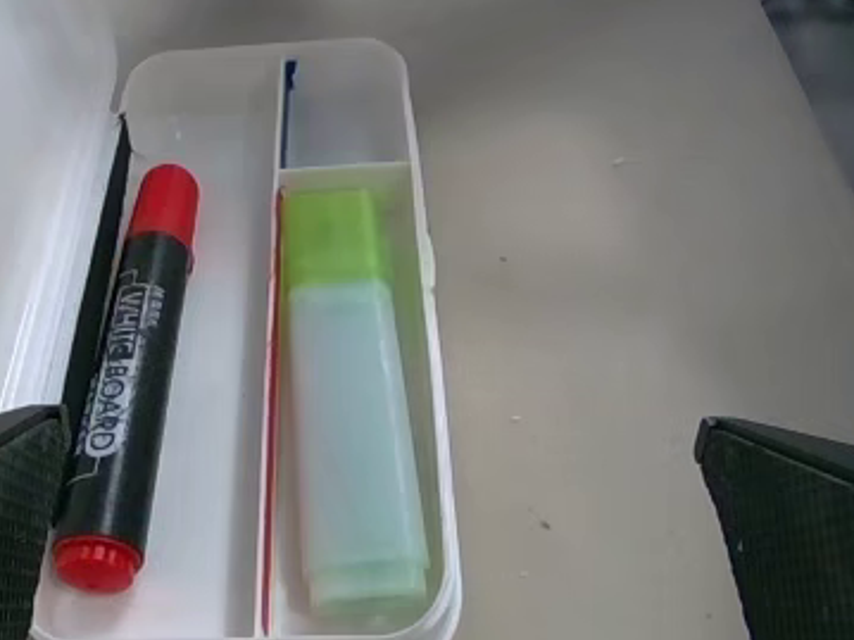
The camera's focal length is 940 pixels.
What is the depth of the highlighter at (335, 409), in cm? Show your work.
Physical span ≈ 2.6 cm
Edges: (291, 414), (407, 403)
Apparent span = √((407 − 291)² + (414 − 403)²) = 117 px
Depth = focal length × physical span ÷ apparent span = 940 × 2.6 ÷ 117 = 20.9 cm
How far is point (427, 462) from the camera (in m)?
0.201
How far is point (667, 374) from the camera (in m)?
0.215
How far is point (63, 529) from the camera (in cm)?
18.1
